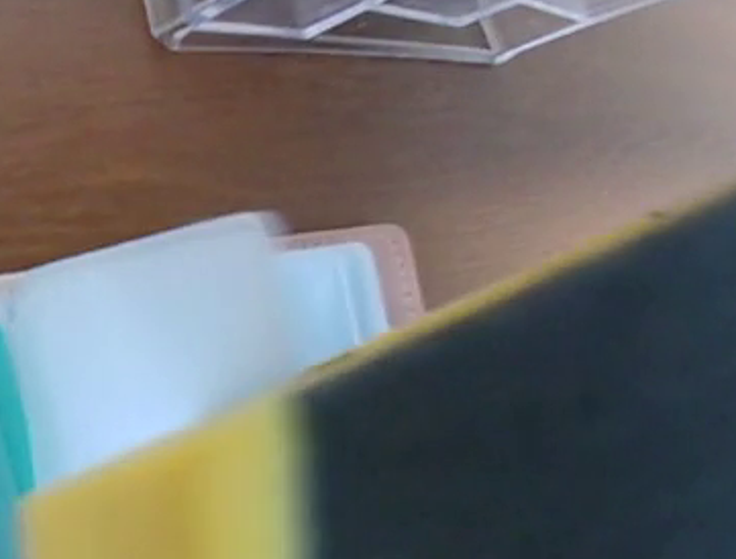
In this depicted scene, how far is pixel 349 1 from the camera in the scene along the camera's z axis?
16.9cm

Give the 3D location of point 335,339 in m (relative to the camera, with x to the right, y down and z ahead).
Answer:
(-0.006, 0.012, 0.168)

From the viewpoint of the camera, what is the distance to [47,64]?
14.7 cm

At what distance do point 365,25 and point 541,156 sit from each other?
5.7cm

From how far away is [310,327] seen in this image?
16.4cm

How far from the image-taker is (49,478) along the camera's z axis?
0.13 metres

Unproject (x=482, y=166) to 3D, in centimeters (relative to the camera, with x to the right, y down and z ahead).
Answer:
(2.8, -2.7, 20.2)

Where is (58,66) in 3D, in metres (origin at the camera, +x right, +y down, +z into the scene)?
(-0.055, -0.040, 0.148)

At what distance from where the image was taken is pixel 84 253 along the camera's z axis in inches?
5.32

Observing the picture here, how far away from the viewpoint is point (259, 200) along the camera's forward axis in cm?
16.6

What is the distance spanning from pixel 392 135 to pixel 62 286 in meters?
0.09

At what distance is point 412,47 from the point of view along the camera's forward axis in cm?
19.6

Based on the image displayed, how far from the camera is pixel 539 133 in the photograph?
217mm

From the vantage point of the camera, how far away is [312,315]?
0.543 ft
